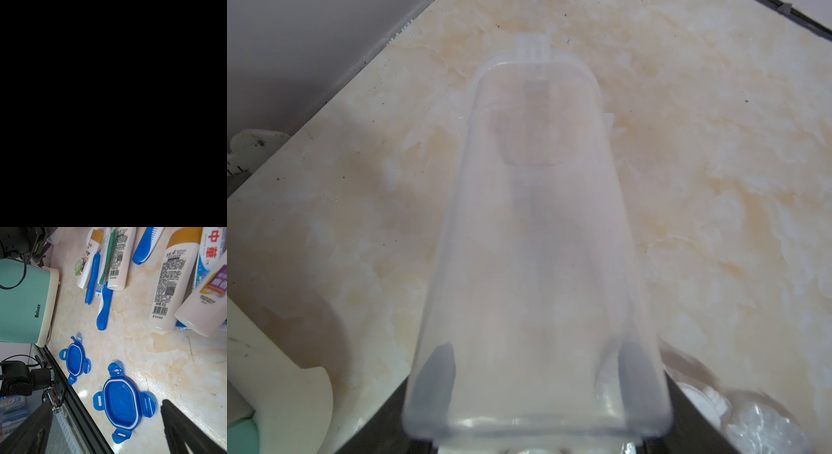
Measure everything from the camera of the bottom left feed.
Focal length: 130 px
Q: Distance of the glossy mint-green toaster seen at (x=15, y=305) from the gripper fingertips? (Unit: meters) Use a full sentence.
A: Right now, the glossy mint-green toaster seen at (x=15, y=305) is 0.434 m from the gripper tips.
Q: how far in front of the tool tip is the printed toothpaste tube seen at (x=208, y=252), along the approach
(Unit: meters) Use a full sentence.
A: Along the tool axis, the printed toothpaste tube seen at (x=208, y=252) sits beyond the tool tip by 0.101 m.
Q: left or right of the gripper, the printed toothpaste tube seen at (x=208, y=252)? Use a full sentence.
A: Compared with the jaws, the printed toothpaste tube seen at (x=208, y=252) is off to the right.
